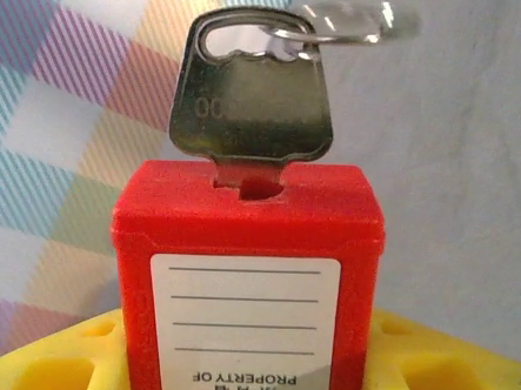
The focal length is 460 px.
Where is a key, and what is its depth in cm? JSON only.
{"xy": [247, 112], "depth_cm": 7.3}
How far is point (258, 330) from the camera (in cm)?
6.8
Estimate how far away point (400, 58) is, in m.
0.39
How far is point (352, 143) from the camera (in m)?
0.40
